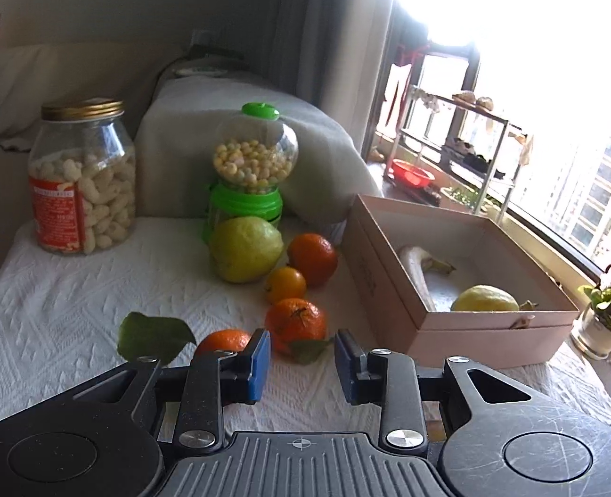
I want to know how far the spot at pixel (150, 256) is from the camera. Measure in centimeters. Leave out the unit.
31.7
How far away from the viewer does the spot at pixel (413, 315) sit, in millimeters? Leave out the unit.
234
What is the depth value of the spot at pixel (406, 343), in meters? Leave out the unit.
0.238
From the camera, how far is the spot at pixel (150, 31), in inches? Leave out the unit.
35.0
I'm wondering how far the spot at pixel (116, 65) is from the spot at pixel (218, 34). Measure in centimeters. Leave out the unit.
40.1
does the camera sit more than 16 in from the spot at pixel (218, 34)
Yep
